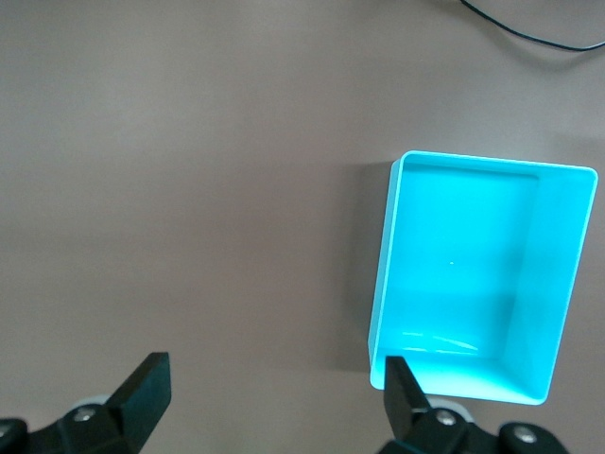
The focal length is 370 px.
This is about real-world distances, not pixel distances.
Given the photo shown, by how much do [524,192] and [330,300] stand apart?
13.18 inches

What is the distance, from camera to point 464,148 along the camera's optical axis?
535mm

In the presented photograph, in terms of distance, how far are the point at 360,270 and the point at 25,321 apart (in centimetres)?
56.3

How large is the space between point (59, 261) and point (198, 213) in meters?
0.245

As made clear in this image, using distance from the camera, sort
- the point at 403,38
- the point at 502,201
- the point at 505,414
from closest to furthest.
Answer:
1. the point at 403,38
2. the point at 502,201
3. the point at 505,414

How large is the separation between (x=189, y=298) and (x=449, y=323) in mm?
419

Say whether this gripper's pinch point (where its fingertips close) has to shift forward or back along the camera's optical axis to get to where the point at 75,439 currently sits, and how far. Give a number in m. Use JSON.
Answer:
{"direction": "back", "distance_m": 0.069}

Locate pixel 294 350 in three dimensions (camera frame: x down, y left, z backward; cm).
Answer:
(20.0, 1.7, -59.8)

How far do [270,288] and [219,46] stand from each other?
1.202 feet

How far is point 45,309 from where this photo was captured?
1.970 ft

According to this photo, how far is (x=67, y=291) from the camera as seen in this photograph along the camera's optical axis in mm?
594

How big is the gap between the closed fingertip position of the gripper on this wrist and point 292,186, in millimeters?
408

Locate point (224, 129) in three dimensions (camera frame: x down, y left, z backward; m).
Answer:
(-0.147, 0.119, -0.541)

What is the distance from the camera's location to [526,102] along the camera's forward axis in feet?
1.709

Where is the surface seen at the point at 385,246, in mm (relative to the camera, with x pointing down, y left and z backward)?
(25, -111, -504)

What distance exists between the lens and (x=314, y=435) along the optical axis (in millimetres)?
623

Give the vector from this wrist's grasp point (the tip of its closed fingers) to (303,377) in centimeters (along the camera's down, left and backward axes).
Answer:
(18.8, -0.9, -44.2)

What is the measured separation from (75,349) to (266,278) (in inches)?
13.83

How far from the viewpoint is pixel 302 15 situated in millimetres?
511

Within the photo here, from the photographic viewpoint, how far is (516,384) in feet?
1.741

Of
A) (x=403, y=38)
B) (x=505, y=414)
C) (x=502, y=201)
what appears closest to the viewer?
(x=403, y=38)

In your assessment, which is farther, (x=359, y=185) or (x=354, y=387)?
(x=354, y=387)

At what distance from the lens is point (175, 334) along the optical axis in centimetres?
60.0

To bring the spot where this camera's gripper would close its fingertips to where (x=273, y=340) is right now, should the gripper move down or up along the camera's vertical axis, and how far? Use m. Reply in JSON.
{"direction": "down", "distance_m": 0.124}

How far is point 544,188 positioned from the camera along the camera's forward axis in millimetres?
528

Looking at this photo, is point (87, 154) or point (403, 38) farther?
point (87, 154)

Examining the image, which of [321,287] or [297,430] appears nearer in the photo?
[321,287]
